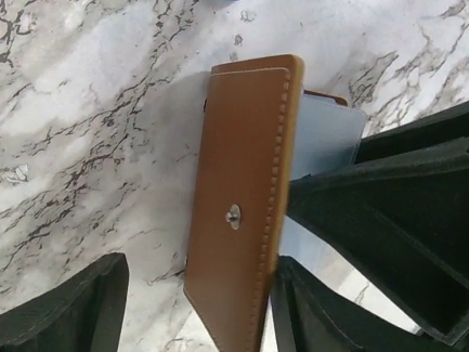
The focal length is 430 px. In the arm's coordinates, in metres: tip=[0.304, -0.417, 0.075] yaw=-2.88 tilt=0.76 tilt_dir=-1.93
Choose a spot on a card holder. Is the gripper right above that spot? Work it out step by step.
Card holder: pixel (240, 194)
Where the gripper would land: (144, 223)
Error right in the image ≈ 0.019 m
Error up in the image ≈ 0.022 m
Image right, in the arm's axes = (cos(yaw), sin(yaw)) = (cos(-2.88), sin(-2.88)) = (-0.966, -0.259)
Image up, in the arm's axes = (-sin(yaw), cos(yaw)) = (0.259, -0.966)
Move = error right · image right + error up · image up = 0.019 · (-0.966, -0.259) + 0.022 · (0.259, -0.966) = (-0.013, -0.026) m
Target = tip + move = (0.304, -0.417) + (-0.013, -0.026) = (0.291, -0.443) m
Length of the move = √((-0.013)² + (-0.026)²) = 0.029 m
Lined up (within 0.02 m)? 0.029 ≥ 0.02, so no
